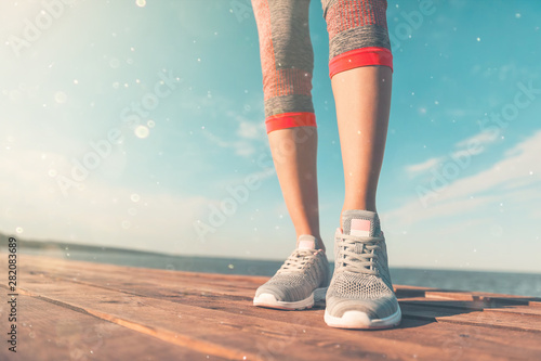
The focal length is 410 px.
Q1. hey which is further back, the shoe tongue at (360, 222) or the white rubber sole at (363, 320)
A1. The shoe tongue is deeper.

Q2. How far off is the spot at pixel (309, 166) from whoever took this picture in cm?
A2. It's about 83.0 centimetres away.

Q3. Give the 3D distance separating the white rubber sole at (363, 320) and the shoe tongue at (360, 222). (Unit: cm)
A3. Around 16.5 centimetres.

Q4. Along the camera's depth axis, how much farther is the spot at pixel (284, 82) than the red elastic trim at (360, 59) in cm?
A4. Close to 22.7 centimetres.

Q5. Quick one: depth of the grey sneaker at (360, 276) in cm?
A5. That's 59.4 centimetres.

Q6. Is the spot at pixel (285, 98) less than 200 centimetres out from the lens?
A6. Yes.

